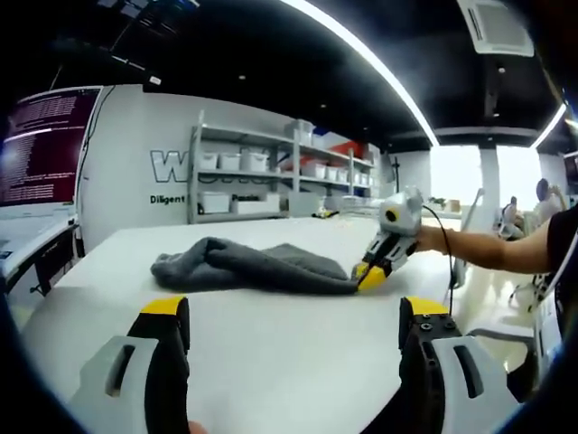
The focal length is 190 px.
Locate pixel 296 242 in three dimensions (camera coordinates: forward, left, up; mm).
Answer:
(670, -12, -93)

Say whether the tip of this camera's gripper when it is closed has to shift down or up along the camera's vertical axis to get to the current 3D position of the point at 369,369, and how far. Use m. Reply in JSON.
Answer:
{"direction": "down", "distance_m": 0.092}

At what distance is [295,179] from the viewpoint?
286.5 cm

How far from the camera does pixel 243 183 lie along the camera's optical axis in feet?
10.001

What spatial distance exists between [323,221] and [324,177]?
88.51 inches

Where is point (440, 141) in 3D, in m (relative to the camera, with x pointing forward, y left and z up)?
(4.130, -4.377, 2.224)

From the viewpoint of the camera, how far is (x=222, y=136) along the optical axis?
2.500 metres

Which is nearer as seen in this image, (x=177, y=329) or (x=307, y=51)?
(x=177, y=329)

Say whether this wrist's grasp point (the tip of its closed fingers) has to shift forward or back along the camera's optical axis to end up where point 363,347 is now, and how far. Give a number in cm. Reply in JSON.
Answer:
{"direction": "forward", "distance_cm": 3.4}

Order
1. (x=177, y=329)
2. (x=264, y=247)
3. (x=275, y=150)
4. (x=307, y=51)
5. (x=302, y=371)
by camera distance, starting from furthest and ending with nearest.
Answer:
(x=275, y=150) → (x=307, y=51) → (x=264, y=247) → (x=302, y=371) → (x=177, y=329)

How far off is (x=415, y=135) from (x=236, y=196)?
5179mm

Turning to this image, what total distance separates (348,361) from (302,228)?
0.881 m

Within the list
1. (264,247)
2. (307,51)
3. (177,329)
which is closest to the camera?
(177,329)

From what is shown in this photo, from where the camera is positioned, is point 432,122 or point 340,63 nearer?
point 340,63

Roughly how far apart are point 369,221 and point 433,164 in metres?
5.042

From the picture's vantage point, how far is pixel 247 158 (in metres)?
2.463

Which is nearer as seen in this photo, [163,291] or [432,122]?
[163,291]

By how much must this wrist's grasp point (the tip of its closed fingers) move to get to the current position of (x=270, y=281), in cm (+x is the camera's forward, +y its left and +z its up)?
(18.1, 3.5, -5.8)

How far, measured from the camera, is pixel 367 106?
329.5cm

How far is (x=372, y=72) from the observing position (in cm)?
219.1

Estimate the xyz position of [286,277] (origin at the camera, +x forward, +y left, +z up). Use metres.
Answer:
(0.298, 0.010, -0.098)

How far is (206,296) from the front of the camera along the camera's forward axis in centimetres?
26.6

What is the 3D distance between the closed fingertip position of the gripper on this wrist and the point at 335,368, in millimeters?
101

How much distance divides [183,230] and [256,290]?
0.735m

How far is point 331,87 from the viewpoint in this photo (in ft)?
8.900

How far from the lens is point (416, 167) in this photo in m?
4.908

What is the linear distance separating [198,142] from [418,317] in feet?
7.811
